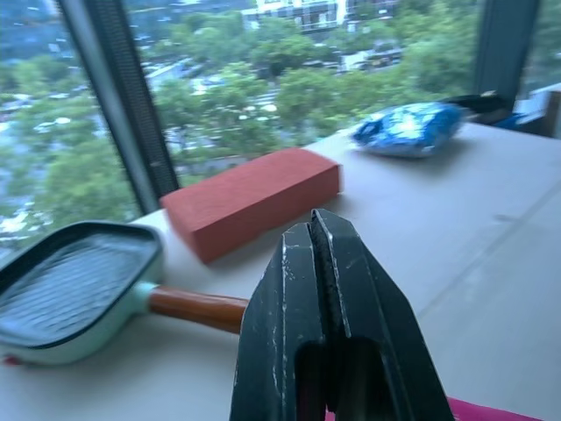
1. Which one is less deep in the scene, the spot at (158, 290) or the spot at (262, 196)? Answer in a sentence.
That would be the spot at (158, 290).
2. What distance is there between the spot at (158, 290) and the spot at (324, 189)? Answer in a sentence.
The distance is about 10.7 in.
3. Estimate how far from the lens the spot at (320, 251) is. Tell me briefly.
3.1 in or so.
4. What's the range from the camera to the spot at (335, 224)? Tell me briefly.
3.3 in, roughly.
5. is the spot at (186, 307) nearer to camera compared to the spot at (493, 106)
yes
